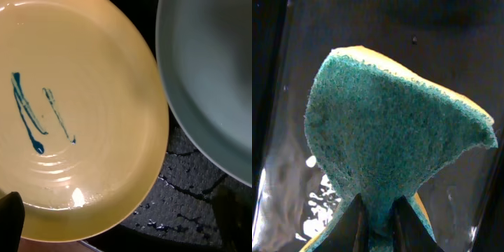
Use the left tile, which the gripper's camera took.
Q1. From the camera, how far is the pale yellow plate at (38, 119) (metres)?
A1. 0.173 metres.

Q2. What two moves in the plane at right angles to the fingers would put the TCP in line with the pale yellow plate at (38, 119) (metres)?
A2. 0.057 metres to the left / 0.003 metres up.

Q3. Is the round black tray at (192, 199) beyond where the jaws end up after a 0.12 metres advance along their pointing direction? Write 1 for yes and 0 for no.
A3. 0

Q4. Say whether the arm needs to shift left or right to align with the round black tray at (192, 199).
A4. Right.

